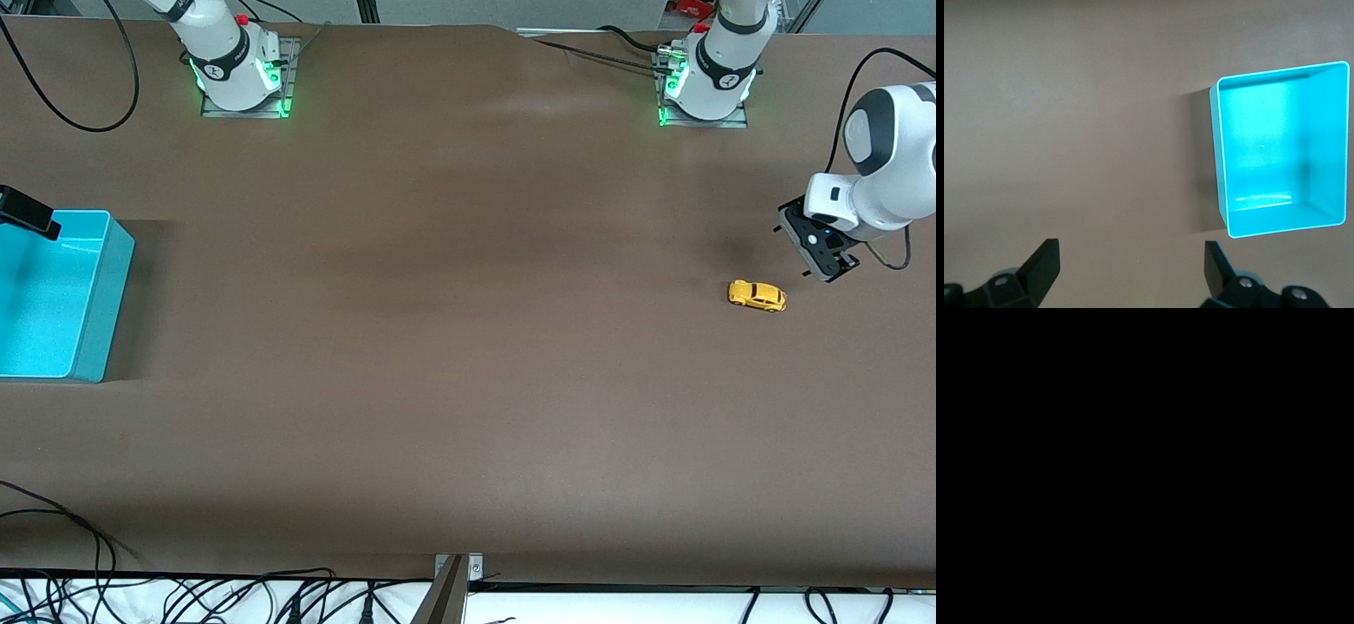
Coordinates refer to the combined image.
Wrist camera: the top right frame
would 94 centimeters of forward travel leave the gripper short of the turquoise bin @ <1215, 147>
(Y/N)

N.

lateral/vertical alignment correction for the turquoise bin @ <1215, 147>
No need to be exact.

16 centimeters to the right and 3 centimeters up should do it.

